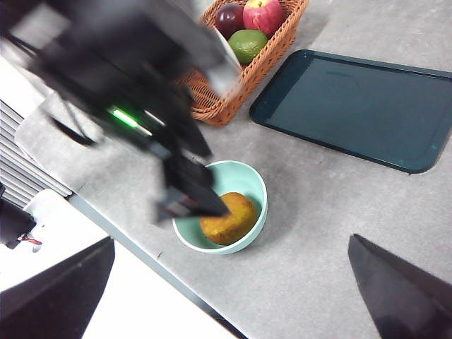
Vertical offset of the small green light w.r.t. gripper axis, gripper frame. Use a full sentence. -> In the wrist view, the vertical jog that puts the tool tip in line with the small green light is 2.6 cm up.
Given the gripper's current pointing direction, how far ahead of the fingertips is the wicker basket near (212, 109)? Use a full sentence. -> Measured along the approach axis, the fingertips are short of the wicker basket by 35.9 cm.
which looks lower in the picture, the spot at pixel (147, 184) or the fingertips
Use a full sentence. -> The fingertips are lower in the picture.
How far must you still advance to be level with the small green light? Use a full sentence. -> The approach depth from the fingertips to the small green light is about 12.1 cm.
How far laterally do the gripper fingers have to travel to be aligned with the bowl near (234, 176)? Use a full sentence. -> To line the gripper up with the bowl, it needs to move 0.4 cm right.
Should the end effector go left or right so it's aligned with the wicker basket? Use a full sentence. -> Measured against the claw, the wicker basket lies left.
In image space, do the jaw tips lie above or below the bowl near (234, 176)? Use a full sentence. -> In the photo, the jaw tips are below the bowl near (234, 176).
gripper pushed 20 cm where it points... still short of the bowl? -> Yes
